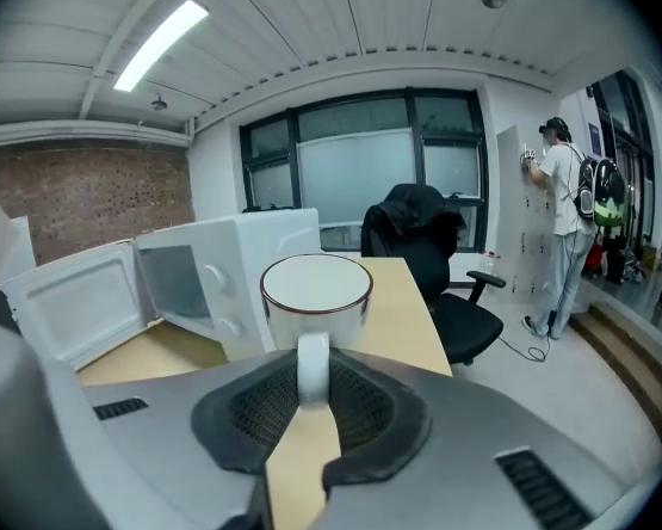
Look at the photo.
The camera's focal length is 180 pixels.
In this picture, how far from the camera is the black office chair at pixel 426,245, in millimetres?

1036 mm

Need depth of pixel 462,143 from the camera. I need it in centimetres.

190.0 cm

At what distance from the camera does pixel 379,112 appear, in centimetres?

208.1 cm

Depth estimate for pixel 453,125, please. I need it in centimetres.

187.6 cm

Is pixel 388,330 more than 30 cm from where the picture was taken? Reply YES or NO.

YES

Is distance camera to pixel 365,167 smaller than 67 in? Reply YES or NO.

NO

